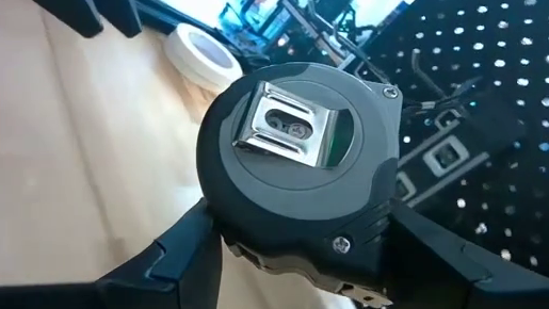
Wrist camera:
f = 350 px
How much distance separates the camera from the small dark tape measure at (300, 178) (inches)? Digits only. 3.5
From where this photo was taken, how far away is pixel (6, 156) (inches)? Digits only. 8.9
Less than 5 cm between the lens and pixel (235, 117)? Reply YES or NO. NO
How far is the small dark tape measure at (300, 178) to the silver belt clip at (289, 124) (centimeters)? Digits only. 1.6
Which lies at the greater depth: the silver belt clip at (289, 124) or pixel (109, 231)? pixel (109, 231)
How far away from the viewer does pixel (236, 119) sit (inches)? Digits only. 3.8
